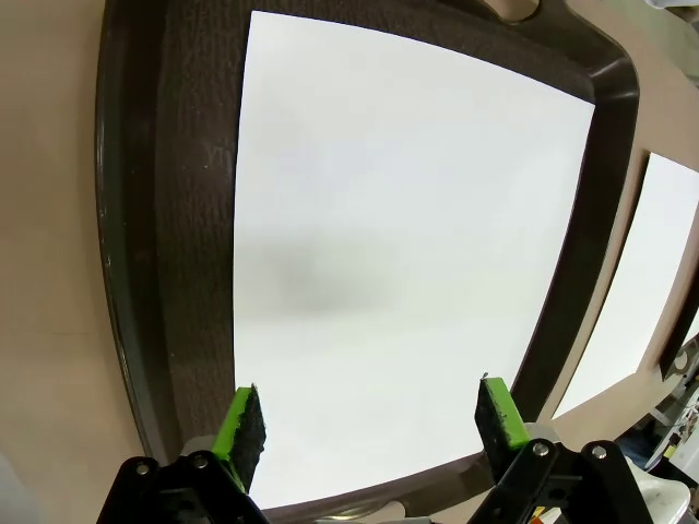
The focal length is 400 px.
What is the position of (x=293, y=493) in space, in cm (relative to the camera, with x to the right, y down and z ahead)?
(-3.7, 15.7, 24.1)

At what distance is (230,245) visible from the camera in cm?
15.9

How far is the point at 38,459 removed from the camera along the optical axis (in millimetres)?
160

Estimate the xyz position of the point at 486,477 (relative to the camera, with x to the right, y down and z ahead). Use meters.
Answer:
(0.136, 0.205, 0.331)

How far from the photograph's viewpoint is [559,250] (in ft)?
0.81

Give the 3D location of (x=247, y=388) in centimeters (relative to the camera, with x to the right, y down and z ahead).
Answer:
(-3.4, 4.2, 12.9)

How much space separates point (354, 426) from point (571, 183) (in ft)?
0.69

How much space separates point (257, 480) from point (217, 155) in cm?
19.6

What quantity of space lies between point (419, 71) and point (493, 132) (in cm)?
5.4

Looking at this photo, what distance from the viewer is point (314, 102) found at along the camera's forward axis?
0.484 ft

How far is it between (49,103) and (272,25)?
9.2 centimetres

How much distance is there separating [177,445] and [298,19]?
0.21 metres

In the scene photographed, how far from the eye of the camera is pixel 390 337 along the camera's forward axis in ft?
0.70

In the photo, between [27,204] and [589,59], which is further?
[589,59]

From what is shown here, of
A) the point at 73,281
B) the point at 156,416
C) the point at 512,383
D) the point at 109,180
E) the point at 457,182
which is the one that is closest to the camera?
the point at 109,180

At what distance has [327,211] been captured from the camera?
0.17 meters

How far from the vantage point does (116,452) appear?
18.2 centimetres

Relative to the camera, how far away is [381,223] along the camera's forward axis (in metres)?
0.18

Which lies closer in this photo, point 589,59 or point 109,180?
point 109,180

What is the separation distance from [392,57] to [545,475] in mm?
160

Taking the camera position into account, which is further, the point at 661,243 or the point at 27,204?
the point at 661,243

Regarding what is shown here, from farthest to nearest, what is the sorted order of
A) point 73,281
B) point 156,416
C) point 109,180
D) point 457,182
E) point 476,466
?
point 476,466
point 457,182
point 156,416
point 73,281
point 109,180

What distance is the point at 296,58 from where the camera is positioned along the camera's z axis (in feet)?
0.45
